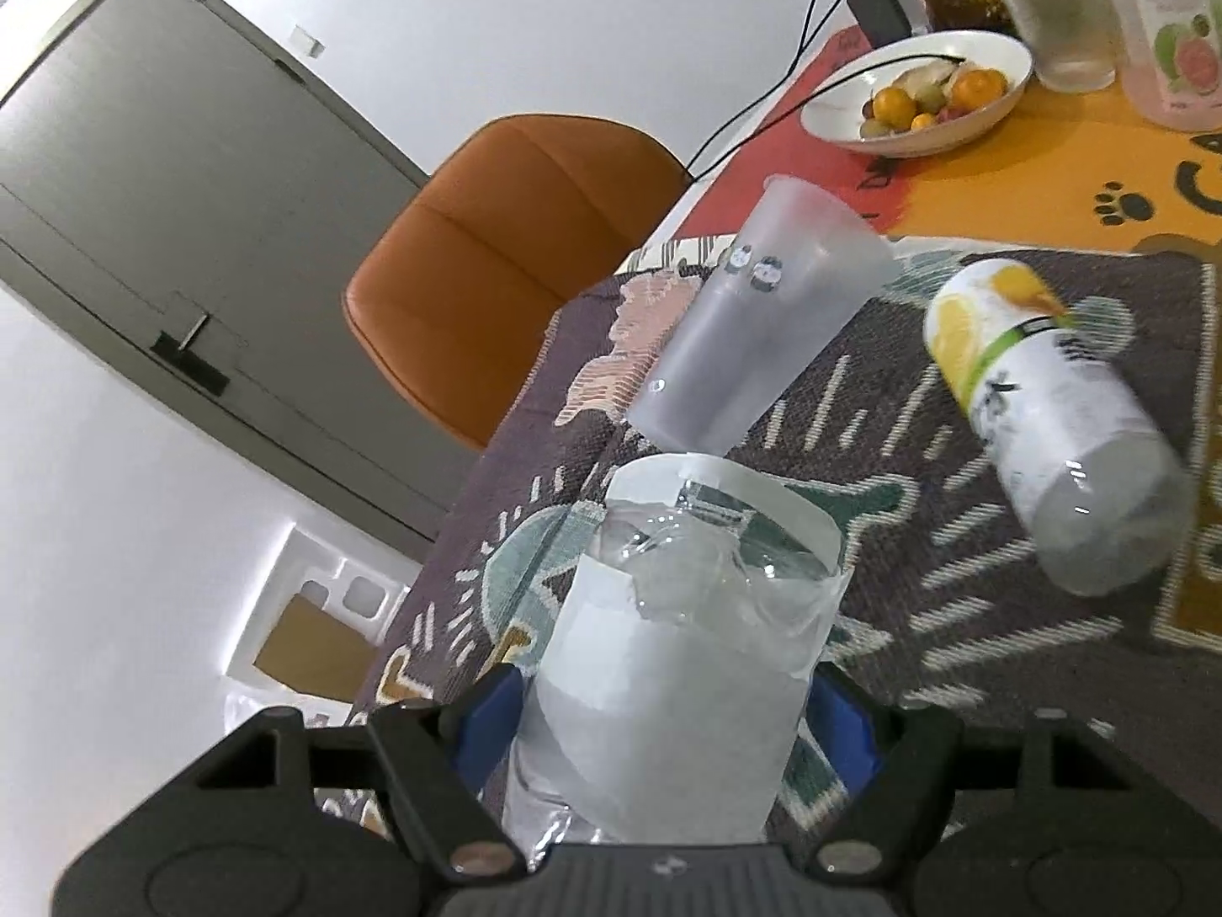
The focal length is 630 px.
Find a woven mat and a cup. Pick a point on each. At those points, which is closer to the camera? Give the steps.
Woven mat: at (969, 637), depth ≈ 21.3 cm
Cup: at (758, 322), depth ≈ 28.4 cm
Comparison: 21.3 < 28.4
Closer: woven mat
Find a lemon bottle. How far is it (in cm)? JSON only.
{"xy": [1057, 431], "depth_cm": 16.7}
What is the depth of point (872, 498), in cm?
26.5
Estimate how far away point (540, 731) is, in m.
0.128
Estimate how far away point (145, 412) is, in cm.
106.0
